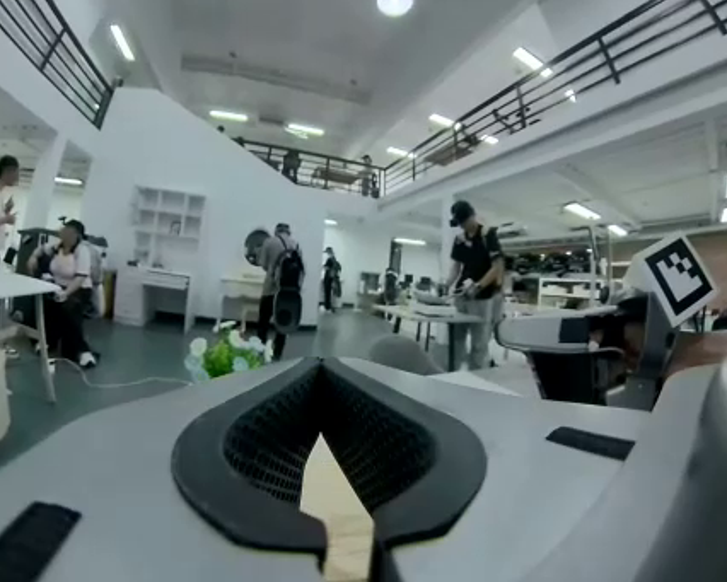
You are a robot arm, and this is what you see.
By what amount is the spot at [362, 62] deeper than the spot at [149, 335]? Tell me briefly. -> 2.36 m farther.
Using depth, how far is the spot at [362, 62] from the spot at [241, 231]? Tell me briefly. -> My estimate is 5.20 m.
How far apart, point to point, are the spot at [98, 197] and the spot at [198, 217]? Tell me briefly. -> Around 1.68 m.
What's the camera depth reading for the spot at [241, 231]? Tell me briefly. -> The camera is 3.48 m from the spot at [241, 231].
